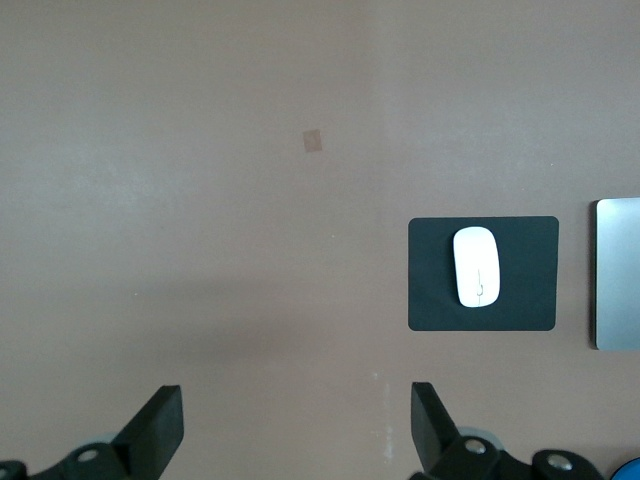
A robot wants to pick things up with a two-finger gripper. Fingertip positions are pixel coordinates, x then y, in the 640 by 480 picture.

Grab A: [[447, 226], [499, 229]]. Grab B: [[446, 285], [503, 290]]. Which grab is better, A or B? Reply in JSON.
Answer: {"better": "B", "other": "slips"}

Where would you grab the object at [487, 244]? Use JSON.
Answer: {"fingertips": [[446, 268], [502, 262]]}

